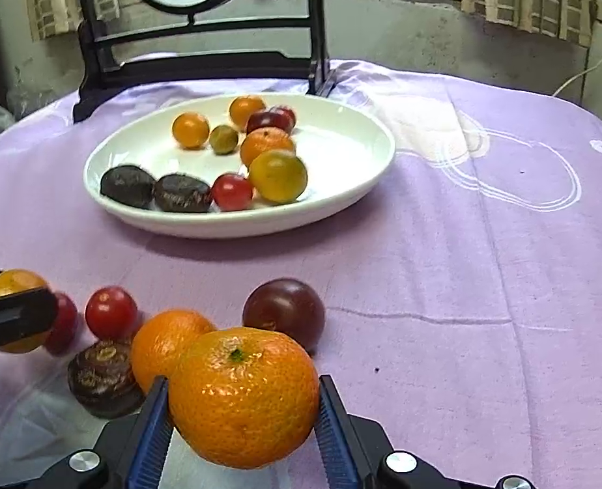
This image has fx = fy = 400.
point (378,437) depth value	0.086 m
extra depth of point (288,185) over point (417,418)	0.106 m
point (383,482) depth	0.071 m
